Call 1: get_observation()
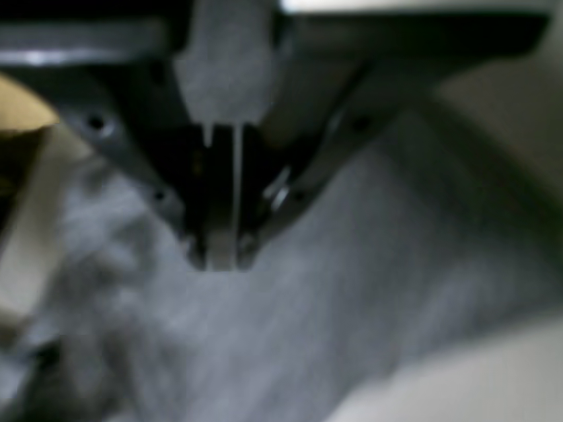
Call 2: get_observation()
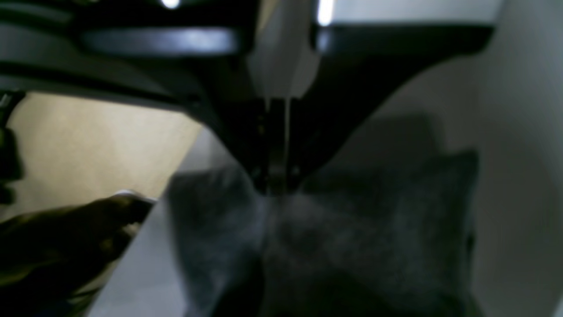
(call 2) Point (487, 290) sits 5.2 in from the camera.
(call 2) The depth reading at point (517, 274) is 5.0 in.
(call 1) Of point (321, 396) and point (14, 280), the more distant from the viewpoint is point (14, 280).
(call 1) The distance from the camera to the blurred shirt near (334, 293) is 6.8 in.
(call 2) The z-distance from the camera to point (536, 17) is 4.6 in.
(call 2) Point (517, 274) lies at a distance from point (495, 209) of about 1.6 in.
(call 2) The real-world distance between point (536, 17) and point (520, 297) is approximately 6.2 in.
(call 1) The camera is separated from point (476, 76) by 5.4 in.
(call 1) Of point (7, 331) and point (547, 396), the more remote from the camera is point (7, 331).
